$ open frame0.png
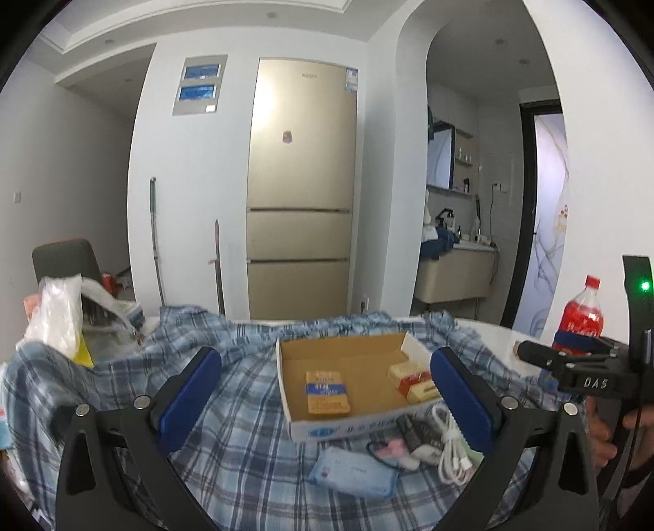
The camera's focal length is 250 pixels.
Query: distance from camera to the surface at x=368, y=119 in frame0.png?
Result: 1.55 metres
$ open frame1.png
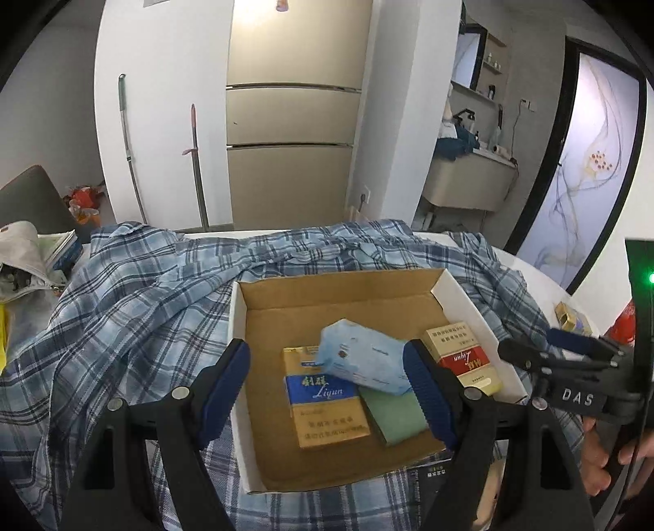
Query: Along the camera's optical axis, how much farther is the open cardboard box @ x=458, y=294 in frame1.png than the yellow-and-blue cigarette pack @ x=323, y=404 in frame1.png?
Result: 0.09 metres
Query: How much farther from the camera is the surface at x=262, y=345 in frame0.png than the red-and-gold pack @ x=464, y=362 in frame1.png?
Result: 0.23 metres
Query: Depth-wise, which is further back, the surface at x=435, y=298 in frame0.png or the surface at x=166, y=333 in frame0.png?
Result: the surface at x=435, y=298 in frame0.png
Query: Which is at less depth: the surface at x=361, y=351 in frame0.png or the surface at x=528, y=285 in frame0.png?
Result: the surface at x=361, y=351 in frame0.png
